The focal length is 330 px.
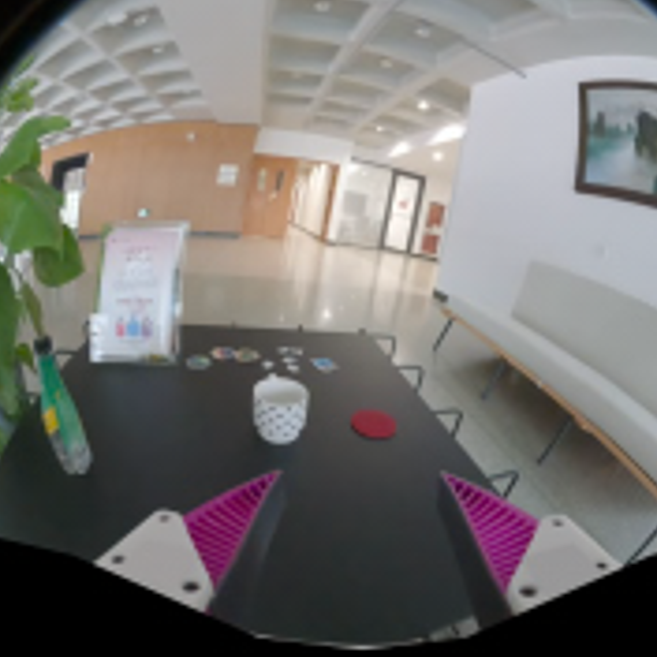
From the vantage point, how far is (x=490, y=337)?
5.263 feet

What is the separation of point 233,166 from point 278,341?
7.325m

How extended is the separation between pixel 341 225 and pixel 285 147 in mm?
2458

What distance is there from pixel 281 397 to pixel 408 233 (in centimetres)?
779.2

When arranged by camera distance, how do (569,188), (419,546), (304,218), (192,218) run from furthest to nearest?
(304,218) → (192,218) → (569,188) → (419,546)

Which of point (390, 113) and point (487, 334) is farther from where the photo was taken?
point (390, 113)

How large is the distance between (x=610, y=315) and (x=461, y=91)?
425.0cm

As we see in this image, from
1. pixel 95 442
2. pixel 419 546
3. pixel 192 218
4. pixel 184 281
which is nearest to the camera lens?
pixel 419 546

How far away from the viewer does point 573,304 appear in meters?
1.619

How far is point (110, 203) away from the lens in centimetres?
623.8

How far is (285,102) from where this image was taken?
5.316 m

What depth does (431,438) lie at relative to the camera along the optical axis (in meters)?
0.583

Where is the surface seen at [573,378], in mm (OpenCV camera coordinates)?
(956, 182, 1011)

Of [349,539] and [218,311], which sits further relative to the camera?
[218,311]

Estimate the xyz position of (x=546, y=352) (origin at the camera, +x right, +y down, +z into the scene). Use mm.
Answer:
(944, 90, 1191)

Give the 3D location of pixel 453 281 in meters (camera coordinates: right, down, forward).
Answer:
(1.406, -0.551, 3.506)

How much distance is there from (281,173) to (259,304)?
5791 millimetres

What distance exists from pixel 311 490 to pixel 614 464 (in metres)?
1.606

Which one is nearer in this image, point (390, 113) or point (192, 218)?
point (390, 113)

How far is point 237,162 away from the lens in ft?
22.157

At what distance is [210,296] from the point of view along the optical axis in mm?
2712

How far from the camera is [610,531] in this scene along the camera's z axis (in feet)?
2.067

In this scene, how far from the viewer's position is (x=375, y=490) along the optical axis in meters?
0.440
